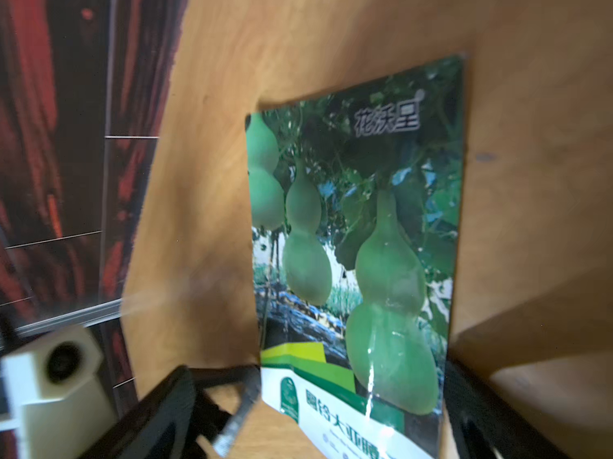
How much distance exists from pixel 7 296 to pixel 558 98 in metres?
0.792

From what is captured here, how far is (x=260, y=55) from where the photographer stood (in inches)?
5.92

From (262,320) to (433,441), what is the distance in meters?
0.113

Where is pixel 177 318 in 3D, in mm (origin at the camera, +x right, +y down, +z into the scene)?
(-162, 104, 348)

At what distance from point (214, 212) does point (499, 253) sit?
0.195 metres

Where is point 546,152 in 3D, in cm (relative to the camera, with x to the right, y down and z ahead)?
(6.2, -1.9, 6.9)

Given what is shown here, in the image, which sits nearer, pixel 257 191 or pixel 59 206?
pixel 257 191

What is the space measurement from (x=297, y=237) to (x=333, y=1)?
99 millimetres

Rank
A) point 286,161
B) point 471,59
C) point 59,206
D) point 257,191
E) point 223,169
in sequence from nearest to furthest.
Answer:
point 471,59 → point 286,161 → point 257,191 → point 223,169 → point 59,206

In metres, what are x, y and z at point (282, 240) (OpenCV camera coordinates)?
(-0.014, 0.006, 0.155)

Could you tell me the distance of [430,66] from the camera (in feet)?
0.280

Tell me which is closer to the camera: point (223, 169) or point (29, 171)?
point (223, 169)

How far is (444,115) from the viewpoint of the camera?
3.32 inches

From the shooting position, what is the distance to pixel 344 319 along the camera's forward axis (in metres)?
0.127

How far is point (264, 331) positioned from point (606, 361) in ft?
0.522

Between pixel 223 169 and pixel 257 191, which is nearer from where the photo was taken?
pixel 257 191

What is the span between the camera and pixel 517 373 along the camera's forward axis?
81mm

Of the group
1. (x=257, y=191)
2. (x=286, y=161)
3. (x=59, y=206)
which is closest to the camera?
(x=286, y=161)

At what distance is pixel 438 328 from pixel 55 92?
354 mm

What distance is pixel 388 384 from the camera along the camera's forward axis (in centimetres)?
11.4

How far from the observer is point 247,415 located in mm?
222

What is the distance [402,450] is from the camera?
0.371ft

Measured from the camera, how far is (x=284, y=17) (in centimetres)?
13.2
